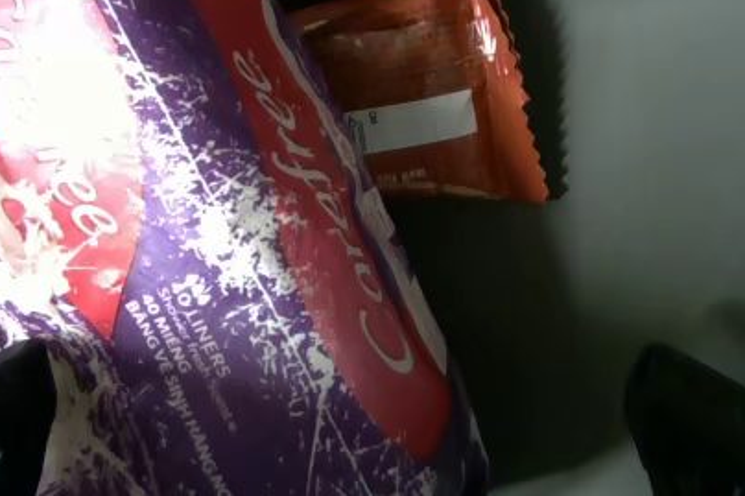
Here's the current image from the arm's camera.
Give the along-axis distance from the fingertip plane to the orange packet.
5.1 cm

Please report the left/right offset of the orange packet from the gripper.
Right: 1.5 cm

